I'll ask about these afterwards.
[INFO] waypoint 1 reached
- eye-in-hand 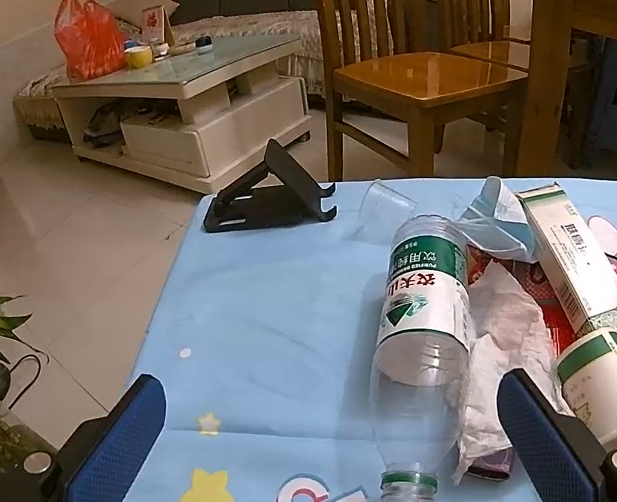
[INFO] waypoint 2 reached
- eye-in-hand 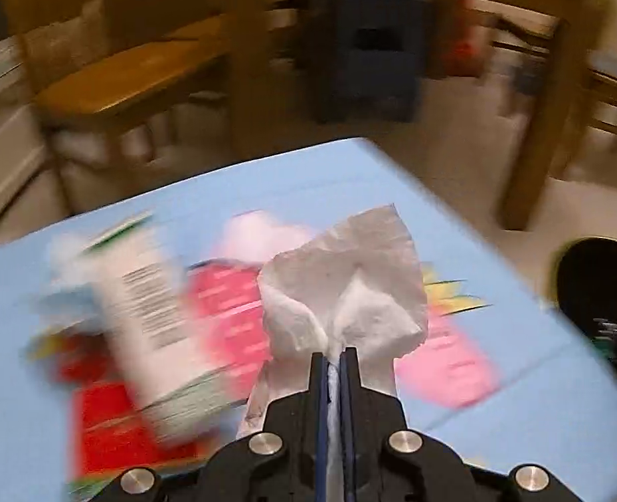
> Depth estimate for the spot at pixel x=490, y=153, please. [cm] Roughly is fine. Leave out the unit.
138
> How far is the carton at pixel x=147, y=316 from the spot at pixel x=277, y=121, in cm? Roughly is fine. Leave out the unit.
78
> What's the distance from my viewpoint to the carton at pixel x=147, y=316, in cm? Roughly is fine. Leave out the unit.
22
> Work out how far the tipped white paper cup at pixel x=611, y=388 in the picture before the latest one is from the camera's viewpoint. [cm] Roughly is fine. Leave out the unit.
17
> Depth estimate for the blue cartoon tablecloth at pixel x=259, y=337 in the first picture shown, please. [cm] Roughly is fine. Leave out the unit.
32
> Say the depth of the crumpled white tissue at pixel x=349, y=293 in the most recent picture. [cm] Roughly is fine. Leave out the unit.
13
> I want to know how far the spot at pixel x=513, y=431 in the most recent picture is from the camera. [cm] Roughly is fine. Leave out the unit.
21
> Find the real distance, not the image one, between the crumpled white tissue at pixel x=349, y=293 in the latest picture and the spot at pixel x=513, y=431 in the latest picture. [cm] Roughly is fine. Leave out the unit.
17
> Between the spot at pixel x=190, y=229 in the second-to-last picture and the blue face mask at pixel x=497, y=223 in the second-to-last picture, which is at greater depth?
spot at pixel x=190, y=229 in the second-to-last picture
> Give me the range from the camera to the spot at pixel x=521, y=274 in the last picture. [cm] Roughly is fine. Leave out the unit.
94
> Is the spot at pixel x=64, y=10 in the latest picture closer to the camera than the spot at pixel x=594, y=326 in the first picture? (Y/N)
N
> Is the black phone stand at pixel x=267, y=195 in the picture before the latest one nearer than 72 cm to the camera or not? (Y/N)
Y
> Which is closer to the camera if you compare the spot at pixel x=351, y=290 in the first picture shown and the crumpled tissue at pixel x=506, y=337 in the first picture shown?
crumpled tissue at pixel x=506, y=337 in the first picture shown
